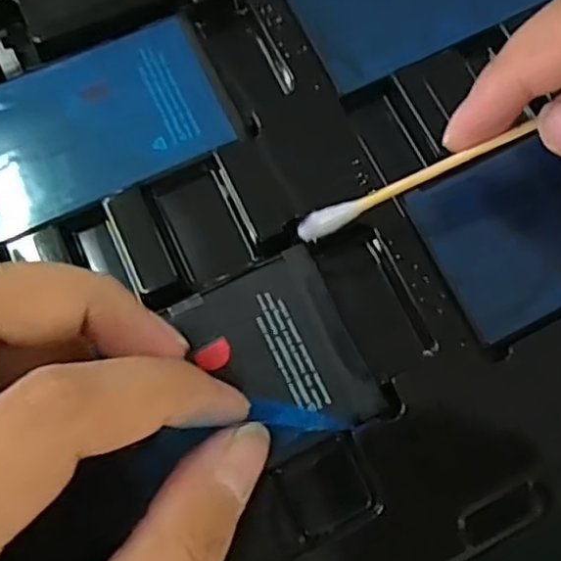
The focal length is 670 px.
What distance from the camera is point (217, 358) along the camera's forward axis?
0.594 ft

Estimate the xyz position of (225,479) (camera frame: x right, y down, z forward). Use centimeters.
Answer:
(-1.1, 4.2, 14.9)

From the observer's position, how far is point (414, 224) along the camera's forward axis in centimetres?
18.6

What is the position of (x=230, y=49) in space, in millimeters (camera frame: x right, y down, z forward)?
(-15, -74, 215)

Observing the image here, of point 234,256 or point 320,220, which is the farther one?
point 234,256

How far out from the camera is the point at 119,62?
21.0cm

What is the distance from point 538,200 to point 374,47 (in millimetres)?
68

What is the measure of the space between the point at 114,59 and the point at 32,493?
13.4cm

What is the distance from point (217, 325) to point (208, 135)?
5.7cm

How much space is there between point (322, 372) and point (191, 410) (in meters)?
0.04

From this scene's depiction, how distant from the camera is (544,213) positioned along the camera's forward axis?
18.5 centimetres

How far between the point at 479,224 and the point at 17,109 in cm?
13.9

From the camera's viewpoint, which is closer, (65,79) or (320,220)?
(320,220)

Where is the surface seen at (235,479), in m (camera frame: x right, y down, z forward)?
(-0.009, 0.043, 0.151)

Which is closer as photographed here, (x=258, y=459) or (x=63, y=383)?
(x=63, y=383)

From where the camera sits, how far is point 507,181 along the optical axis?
0.616ft

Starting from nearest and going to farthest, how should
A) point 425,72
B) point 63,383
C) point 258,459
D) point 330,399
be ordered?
point 63,383 → point 258,459 → point 330,399 → point 425,72

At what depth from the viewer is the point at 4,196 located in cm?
20.0

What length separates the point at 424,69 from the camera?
199 mm

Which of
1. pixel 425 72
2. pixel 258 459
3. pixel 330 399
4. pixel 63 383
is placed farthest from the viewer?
pixel 425 72

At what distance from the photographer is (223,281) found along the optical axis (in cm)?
18.9

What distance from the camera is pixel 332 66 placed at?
203 mm

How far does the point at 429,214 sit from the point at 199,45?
0.09 metres
